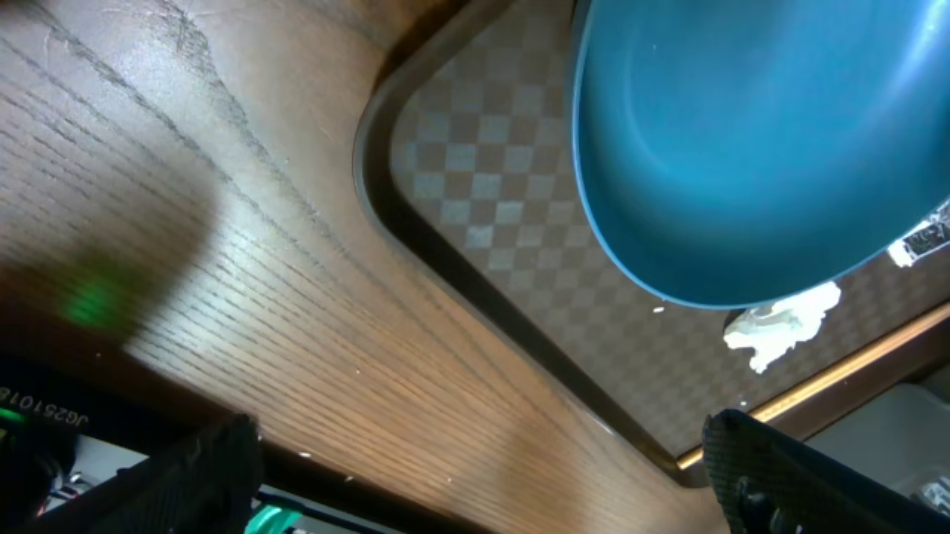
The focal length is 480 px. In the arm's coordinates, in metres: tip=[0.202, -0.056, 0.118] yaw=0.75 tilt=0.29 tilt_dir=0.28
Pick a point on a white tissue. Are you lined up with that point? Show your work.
White tissue: at (777, 325)
Where the gripper would land: (396, 183)
Offset right in the picture ≈ 0.217 m
Offset up in the picture ≈ -0.107 m
Picture right, in the arm's axes = (cos(yaw), sin(yaw)) = (cos(0.75), sin(0.75)) = (0.732, 0.682)
Picture up, in the arm's axes = (-sin(yaw), cos(yaw)) = (-0.682, 0.732)
Move = offset right · picture right + offset up · picture up = 0.217 · (0.732, 0.682) + (-0.107) · (-0.682, 0.732) = (0.232, 0.070) m
Target = tip + move = (0.202, -0.056) + (0.232, 0.070) = (0.434, 0.014) m
Length of the move = √(0.232² + 0.070²) = 0.242 m
Lined up (within 0.02 m)? 0.242 ≥ 0.02, so no
